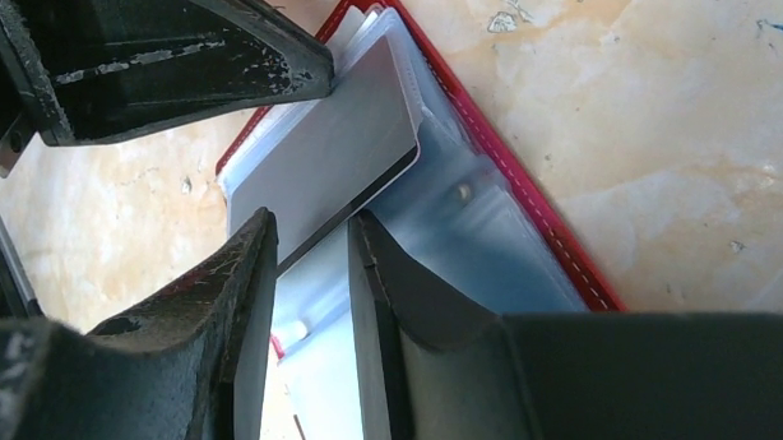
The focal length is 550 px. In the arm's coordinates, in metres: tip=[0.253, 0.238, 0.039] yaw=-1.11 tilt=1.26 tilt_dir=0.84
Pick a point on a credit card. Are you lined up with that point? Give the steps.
Credit card: at (337, 144)
Spot straight below the gripper: (338, 219)
Offset right in the image ≈ -0.005 m
Offset up in the image ≈ 0.023 m
Image right, in the arm's axes = (cos(yaw), sin(yaw)) = (cos(-1.11), sin(-1.11)) = (0.445, -0.896)
Image up, in the arm's axes = (-sin(yaw), cos(yaw)) = (0.896, 0.445)
Move = offset right * image right + offset up * image up = -0.005 * (0.445, -0.896) + 0.023 * (0.896, 0.445) = (0.018, 0.015) m
New position = tip + move = (0.253, 0.238) + (0.018, 0.015) = (0.271, 0.253) m
Distance to move = sqrt(0.018^2 + 0.015^2) = 0.023 m
Lined up (within 0.02 m)? 0.023 >= 0.02, so no
